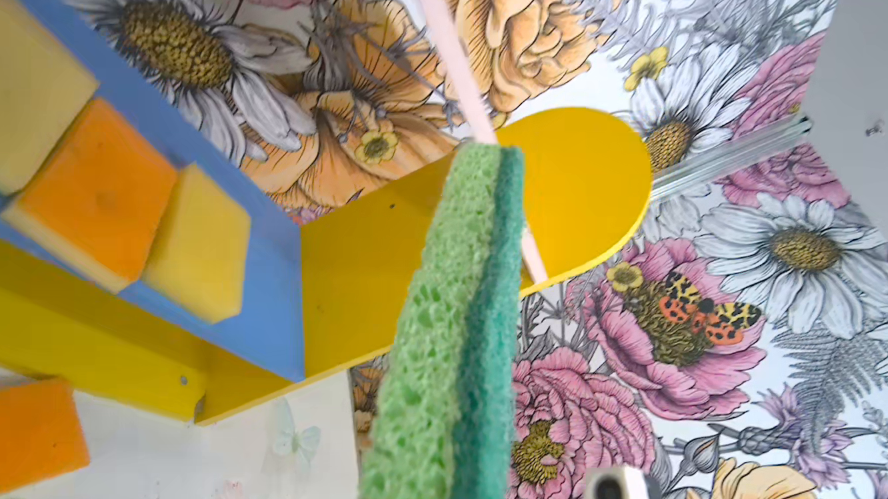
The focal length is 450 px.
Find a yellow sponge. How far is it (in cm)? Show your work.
Pixel: (197, 261)
Opposite edges: (160, 228), (246, 261)
Apparent span = sqrt((246 - 160)**2 + (261 - 228)**2) = 92 px
True span ~ 7.1 cm
Distance = focal length * true span / apparent span = 450 * 7.1 / 92 = 34.7 cm
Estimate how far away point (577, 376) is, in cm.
80.5
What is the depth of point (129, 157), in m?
0.319
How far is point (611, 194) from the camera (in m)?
0.431
